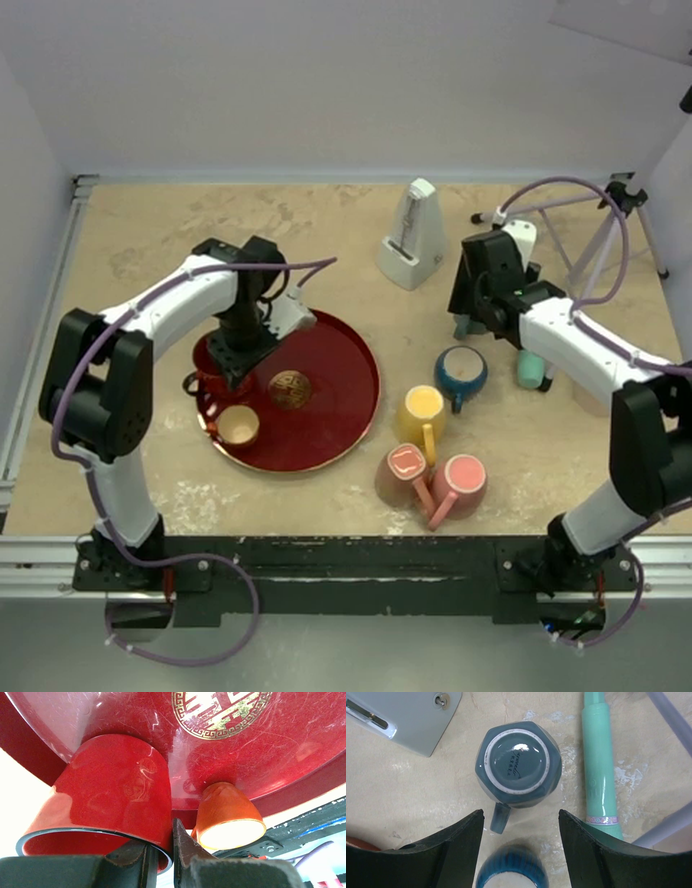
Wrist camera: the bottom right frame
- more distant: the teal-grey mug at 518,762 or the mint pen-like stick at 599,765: the mint pen-like stick
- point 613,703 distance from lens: 9.0 inches
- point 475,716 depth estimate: 9.2 inches
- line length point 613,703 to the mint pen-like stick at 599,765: 3.7 inches
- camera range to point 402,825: 9.7 inches
